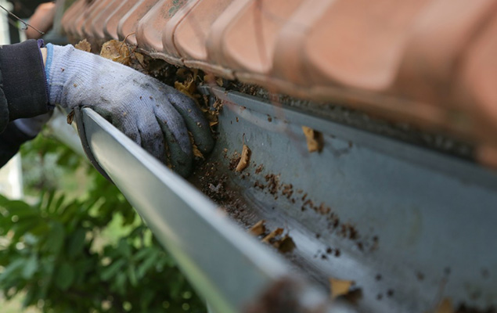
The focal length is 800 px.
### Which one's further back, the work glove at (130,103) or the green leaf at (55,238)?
The green leaf.

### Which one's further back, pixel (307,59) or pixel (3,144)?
Pixel (3,144).

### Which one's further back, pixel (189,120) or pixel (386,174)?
Pixel (189,120).

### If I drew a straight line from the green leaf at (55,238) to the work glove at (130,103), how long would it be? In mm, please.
614 millimeters.

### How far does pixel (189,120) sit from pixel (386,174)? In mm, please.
286 millimeters.

